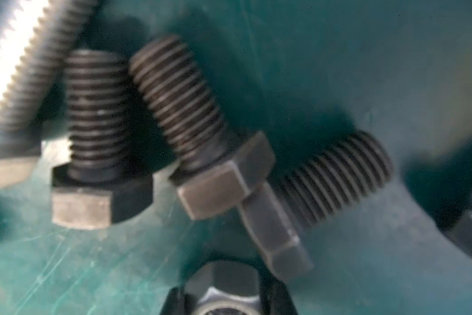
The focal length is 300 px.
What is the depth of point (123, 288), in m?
0.10
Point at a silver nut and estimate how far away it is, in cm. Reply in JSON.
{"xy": [224, 289], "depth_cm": 8.4}
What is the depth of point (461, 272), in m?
0.09
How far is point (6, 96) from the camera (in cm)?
6.2
